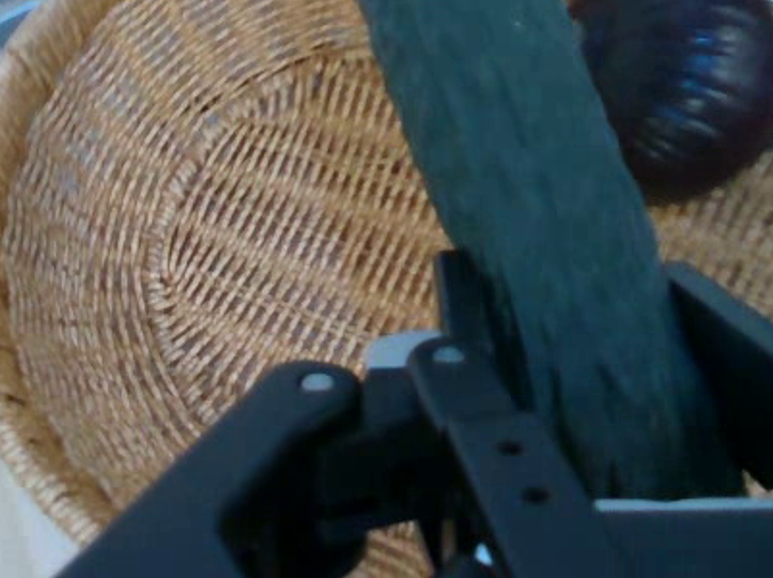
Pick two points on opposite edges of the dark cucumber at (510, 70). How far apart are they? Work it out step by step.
True span ≈ 2.9 cm
Endpoints: (399, 112), (578, 46)
Span in pixels = √((578 - 399)² + (112 - 46)²) = 191 px
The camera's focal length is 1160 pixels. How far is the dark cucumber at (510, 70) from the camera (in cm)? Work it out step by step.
Depth = focal length · true span / span in pixels = 1160 · 2.9 / 191 = 17.6 cm
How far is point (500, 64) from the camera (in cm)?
17.2
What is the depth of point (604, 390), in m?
0.155
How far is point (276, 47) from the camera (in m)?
0.445
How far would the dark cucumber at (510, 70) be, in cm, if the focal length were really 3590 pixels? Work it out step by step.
Depth = focal length · true span / span in pixels = 3590 · 2.9 / 191 = 54.5 cm
